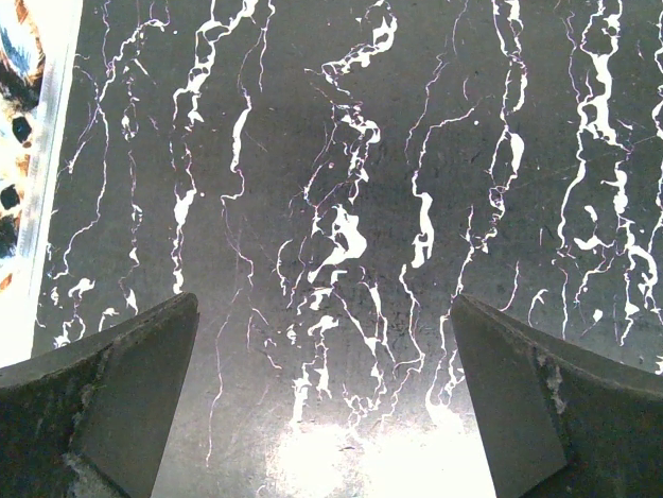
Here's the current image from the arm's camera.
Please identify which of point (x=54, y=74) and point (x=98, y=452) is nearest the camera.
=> Going with point (x=98, y=452).
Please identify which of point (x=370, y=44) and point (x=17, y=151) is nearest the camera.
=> Going with point (x=370, y=44).
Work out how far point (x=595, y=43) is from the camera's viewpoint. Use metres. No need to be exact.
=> I'd say 0.28 metres.
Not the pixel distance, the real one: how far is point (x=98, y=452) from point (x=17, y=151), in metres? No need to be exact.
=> Best guess: 0.39 metres.
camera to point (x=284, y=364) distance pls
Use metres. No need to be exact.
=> That's 0.30 metres.
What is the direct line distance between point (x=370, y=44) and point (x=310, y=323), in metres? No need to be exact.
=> I'd say 0.21 metres.
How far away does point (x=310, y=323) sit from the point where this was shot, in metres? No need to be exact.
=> 0.30 metres.
